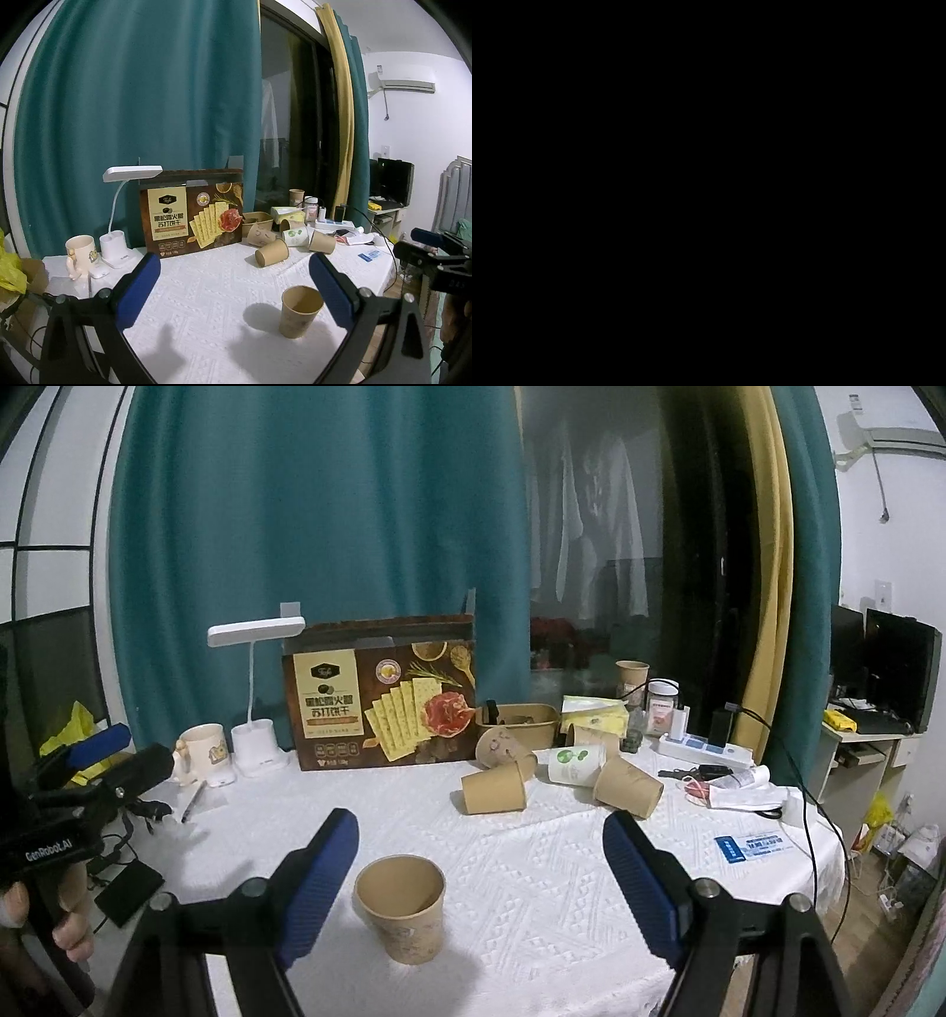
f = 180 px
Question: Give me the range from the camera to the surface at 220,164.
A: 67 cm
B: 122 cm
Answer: A

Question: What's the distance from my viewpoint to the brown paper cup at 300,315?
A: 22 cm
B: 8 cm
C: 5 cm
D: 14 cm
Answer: A

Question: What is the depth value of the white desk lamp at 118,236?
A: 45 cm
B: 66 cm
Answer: A

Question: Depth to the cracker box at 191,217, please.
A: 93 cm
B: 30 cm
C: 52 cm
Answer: C

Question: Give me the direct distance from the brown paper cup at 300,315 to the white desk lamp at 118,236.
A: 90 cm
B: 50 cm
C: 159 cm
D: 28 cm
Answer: B

